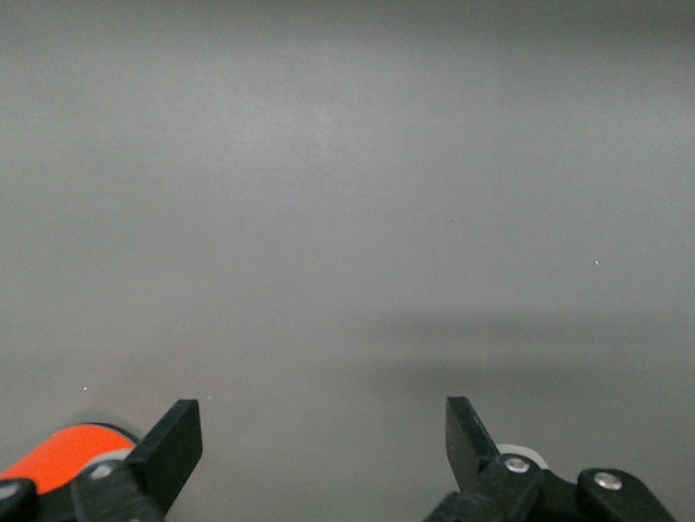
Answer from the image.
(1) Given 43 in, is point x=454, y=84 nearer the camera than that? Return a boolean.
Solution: true
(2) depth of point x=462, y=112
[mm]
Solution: 513 mm
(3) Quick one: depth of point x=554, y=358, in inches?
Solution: 21.5 in
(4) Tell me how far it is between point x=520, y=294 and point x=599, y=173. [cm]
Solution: 17.6 cm
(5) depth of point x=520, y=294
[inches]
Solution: 21.2 in
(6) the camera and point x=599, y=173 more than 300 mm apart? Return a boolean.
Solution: true
